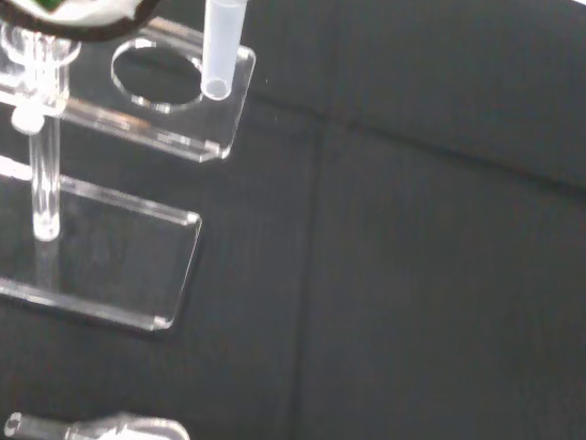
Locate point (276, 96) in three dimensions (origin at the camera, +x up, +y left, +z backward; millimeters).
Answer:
(113, 15, -602)

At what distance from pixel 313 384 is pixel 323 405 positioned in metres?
0.015

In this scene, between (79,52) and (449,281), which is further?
(449,281)

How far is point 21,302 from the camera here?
0.429 metres

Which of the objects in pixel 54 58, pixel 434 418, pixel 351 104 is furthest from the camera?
pixel 351 104

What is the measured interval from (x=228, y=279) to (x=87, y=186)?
0.125 meters

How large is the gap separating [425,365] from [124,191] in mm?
264

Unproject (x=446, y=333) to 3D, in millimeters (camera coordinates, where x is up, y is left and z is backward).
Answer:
(-91, -123, -519)

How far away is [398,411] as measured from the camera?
0.469m

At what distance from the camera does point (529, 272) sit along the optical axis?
58.4 cm

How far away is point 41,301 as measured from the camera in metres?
0.433

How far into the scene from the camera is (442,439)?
0.468 m

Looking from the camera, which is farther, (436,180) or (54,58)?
(436,180)

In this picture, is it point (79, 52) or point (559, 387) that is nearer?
point (79, 52)

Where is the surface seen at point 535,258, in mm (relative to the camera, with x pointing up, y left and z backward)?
(-35, -221, -595)

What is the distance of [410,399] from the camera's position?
1.566 feet

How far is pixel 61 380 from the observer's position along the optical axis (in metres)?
0.411

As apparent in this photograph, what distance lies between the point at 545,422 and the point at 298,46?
40.6 centimetres

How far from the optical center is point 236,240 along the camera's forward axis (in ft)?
1.656

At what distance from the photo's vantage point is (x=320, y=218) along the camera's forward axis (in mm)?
541

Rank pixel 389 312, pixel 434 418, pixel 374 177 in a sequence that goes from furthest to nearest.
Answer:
pixel 374 177 > pixel 389 312 > pixel 434 418

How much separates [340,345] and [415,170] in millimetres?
202

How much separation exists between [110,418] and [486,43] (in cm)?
58.3
